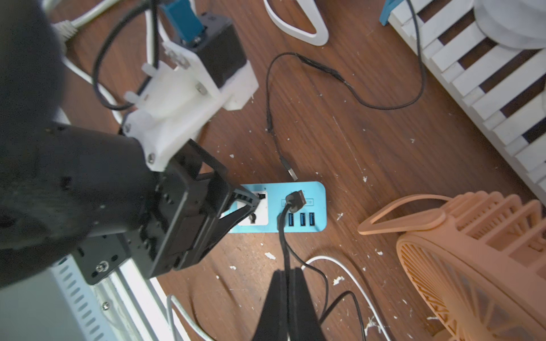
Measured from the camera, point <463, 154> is 0.210 m away.
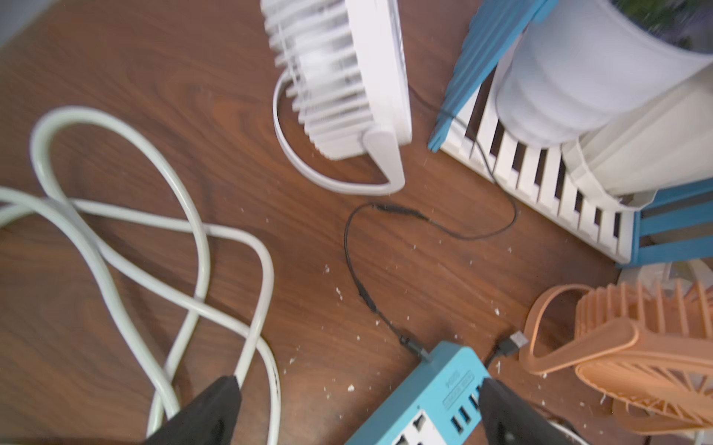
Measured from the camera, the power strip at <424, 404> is 0.191 m away.
